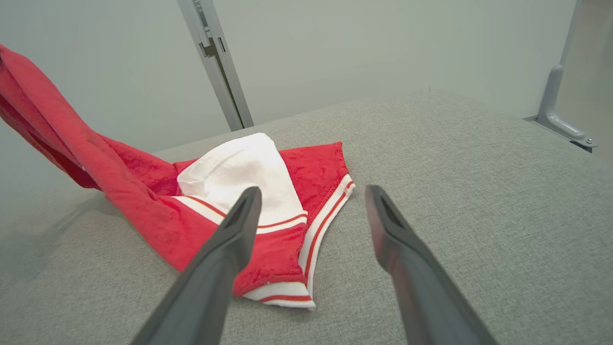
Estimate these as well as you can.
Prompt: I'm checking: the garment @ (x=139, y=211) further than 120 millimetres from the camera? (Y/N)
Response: Y.

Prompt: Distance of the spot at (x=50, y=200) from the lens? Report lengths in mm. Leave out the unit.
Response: 404

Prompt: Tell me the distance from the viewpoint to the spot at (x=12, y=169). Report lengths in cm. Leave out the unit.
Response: 74.5

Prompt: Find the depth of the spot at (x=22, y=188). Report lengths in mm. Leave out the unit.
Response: 777

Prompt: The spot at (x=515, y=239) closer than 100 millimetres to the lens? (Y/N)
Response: N.

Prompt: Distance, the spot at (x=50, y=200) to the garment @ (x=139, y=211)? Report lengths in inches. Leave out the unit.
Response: 12.2

